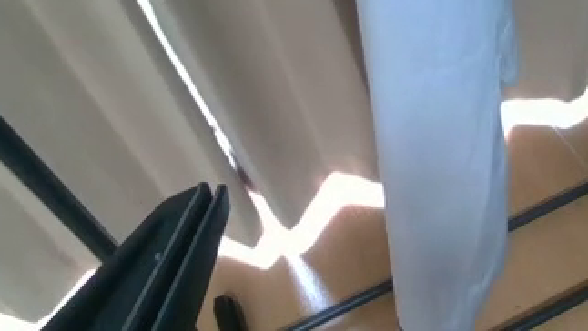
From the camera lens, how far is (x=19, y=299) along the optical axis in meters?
0.94

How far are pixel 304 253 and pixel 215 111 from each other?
0.28 meters

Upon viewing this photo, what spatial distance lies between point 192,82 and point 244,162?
0.14m

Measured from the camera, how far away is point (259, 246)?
979mm

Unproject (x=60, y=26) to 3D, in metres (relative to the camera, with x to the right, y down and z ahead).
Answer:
(-0.243, -0.145, 0.697)

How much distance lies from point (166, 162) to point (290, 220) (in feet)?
0.71

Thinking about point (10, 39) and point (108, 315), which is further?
point (10, 39)

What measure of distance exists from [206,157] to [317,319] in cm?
28.0

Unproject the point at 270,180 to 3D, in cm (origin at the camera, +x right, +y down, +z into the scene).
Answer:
(-3.2, 2.4, 90.2)

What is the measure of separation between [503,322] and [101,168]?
1.903 ft

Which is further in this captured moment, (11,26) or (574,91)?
(574,91)

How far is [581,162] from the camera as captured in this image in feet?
2.98

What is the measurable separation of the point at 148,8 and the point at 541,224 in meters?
0.61

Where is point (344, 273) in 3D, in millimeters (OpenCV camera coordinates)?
(79, 167, 905)

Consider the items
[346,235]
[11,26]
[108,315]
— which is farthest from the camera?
[346,235]

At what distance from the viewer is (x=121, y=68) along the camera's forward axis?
749 mm

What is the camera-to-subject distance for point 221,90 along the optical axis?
0.79 meters

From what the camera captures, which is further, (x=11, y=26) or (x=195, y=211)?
(x=11, y=26)

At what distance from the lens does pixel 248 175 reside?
2.907 ft

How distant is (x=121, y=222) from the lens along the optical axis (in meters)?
0.90

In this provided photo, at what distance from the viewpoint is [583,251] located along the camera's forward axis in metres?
0.81

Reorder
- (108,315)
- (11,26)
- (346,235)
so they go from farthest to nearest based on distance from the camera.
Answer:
(346,235)
(11,26)
(108,315)

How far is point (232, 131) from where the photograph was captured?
2.715 ft
